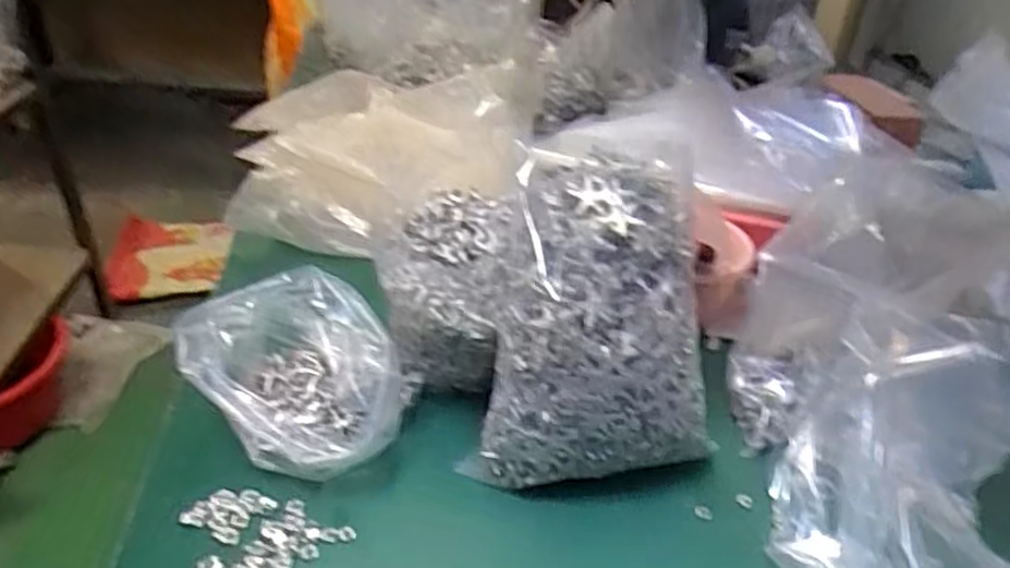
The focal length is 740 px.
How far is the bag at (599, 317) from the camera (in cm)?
52.5
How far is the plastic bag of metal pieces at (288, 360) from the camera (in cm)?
53.5
